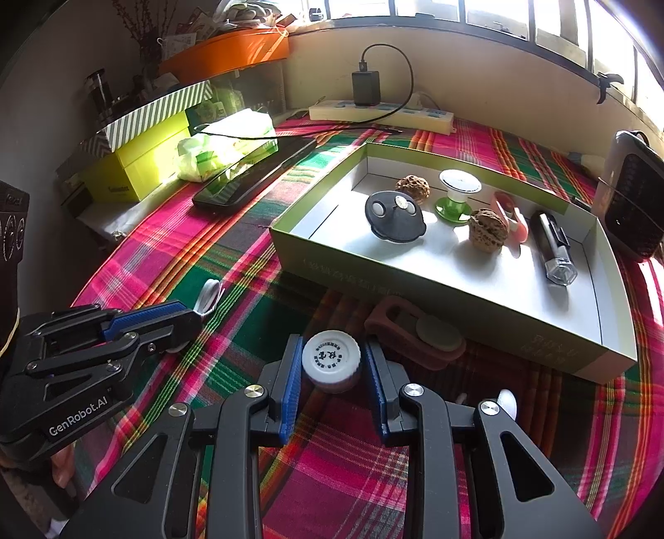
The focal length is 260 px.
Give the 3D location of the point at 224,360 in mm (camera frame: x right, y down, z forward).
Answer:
(-60, 47, 132)

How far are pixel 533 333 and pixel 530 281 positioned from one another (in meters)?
0.070

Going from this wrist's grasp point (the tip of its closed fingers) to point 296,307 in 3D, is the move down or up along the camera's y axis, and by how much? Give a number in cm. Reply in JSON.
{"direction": "up", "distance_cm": 1.9}

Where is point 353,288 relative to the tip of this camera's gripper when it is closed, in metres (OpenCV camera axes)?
(0.012, -0.031, 0.012)

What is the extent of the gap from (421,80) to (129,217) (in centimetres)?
55.7

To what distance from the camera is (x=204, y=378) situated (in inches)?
4.92

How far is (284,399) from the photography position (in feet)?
0.247

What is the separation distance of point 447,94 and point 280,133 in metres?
0.333

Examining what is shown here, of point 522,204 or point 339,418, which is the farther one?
point 522,204

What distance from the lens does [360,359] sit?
0.107m

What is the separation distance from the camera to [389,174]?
22.8cm

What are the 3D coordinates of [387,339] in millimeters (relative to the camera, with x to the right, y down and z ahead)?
(28, 30, 122)

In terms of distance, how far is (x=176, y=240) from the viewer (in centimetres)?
21.2

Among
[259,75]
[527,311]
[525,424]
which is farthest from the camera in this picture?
[259,75]

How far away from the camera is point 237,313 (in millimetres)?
152

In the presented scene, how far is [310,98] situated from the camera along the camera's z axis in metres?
0.483

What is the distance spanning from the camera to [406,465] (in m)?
0.088

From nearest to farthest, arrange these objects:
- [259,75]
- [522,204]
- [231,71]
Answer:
[522,204]
[231,71]
[259,75]

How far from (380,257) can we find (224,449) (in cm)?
14.2

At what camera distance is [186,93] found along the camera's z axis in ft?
0.888

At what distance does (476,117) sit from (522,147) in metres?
0.117

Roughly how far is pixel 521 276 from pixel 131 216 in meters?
0.438

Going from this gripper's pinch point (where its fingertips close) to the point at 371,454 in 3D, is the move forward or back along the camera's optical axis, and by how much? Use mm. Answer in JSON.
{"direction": "back", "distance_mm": 35}

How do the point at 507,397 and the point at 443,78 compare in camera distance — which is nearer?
the point at 507,397

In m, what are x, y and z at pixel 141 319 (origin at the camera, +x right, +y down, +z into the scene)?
(-0.111, 0.024, 0.119)

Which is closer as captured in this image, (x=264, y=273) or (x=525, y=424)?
(x=525, y=424)

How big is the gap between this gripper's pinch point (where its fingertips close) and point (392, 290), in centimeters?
4.3
